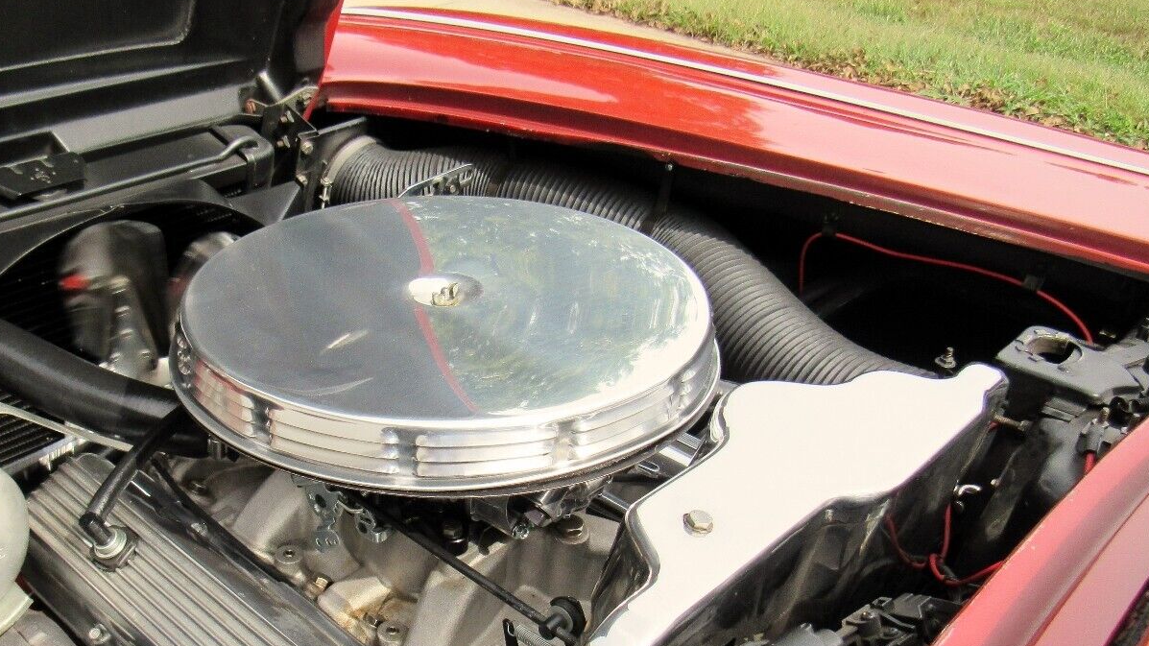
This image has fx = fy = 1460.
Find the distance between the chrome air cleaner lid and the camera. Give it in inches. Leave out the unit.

38.3

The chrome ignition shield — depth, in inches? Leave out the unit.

33.1

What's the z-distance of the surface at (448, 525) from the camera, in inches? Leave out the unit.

41.0

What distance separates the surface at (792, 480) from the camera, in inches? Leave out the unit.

35.3

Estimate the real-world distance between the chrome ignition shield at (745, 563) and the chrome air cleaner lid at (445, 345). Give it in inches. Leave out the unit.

10.0

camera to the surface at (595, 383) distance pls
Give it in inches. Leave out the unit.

36.7

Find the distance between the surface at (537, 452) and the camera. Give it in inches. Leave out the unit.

35.8

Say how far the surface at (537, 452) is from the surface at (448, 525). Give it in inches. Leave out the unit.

6.0

